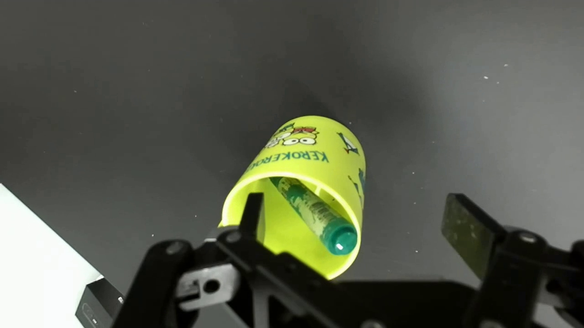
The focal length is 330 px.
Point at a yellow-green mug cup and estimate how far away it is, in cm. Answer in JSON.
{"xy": [311, 153], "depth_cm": 20.9}
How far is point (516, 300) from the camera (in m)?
0.079
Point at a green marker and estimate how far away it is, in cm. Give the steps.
Pixel: (333, 229)
Endpoints: (303, 220), (324, 202)
Apparent size = sqrt((324 - 303)**2 + (220 - 202)**2) = 28 px
True size ~ 1.7 cm
Depth = focal length * true size / apparent size = 330 * 1.7 / 28 = 20.0 cm
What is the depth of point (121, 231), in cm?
39.2
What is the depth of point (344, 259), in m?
0.206
